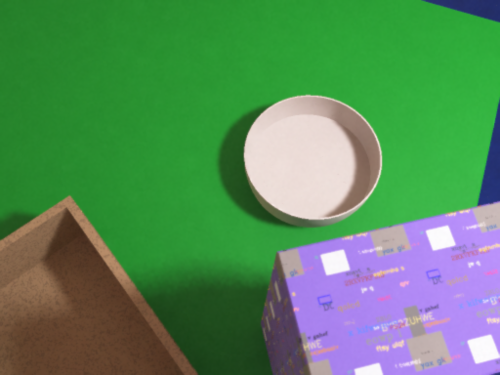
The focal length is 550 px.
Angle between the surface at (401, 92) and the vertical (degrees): 90 deg
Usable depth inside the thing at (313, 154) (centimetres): 2.7 cm
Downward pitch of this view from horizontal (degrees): 67 deg
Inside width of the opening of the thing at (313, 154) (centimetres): 11.5 cm
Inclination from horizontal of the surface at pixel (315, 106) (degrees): 84 deg
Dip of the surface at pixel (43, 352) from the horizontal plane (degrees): 0 deg
